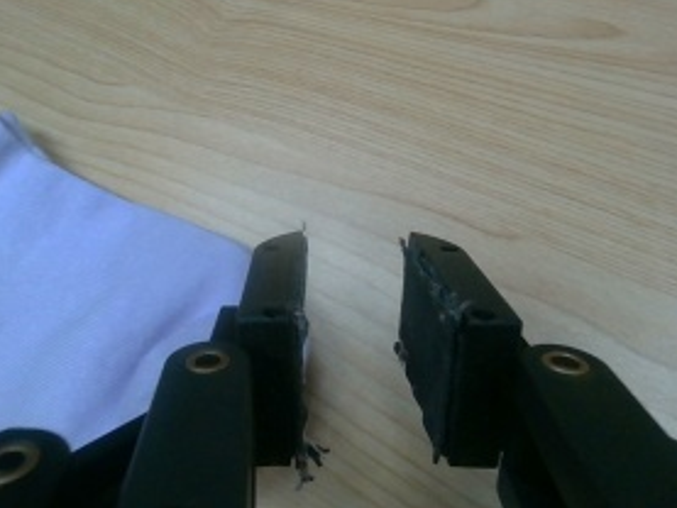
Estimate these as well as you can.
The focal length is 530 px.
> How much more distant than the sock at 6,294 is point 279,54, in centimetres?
about 4.7 centimetres
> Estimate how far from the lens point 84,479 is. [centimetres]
about 6.1 centimetres
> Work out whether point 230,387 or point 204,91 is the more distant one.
point 204,91
